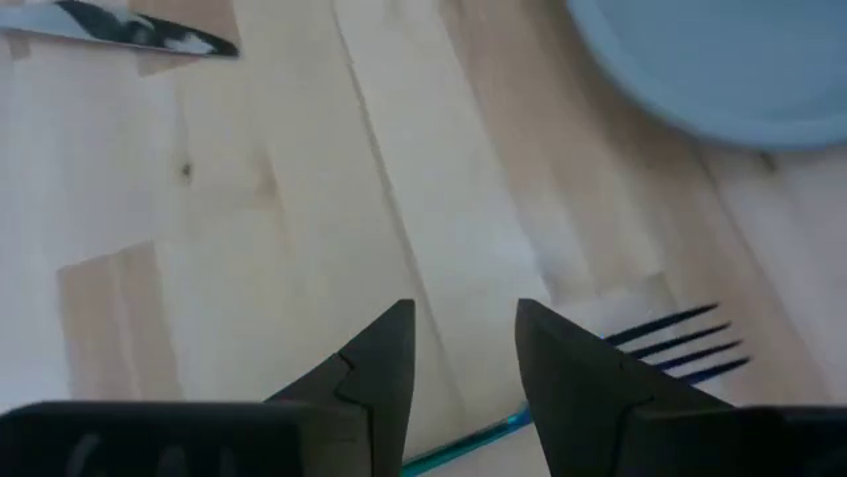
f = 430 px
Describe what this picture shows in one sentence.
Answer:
A dark two-fingered gripper is above a pale wooden surface with a fork near its fingers, a shiny knife-like blade at the upper left and part of a rounded plate-like item at the upper right.
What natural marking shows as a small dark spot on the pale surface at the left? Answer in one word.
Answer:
Knot
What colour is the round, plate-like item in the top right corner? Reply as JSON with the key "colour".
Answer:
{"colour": "blue-grey"}
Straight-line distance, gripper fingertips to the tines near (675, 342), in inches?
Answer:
3.7
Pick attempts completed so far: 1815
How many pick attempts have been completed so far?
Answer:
1815 pick attempts
